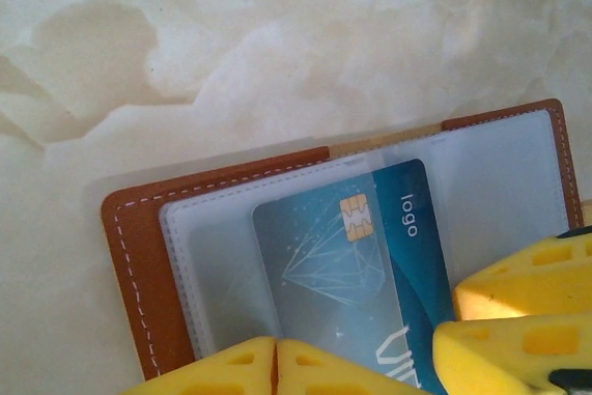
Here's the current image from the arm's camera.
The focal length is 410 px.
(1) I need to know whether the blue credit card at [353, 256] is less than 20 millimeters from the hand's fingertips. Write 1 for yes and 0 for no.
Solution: 0
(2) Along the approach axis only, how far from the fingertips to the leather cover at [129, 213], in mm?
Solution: Around 11 millimeters to go.
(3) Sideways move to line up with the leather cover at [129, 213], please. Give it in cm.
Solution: 3.2 centimeters left or so.
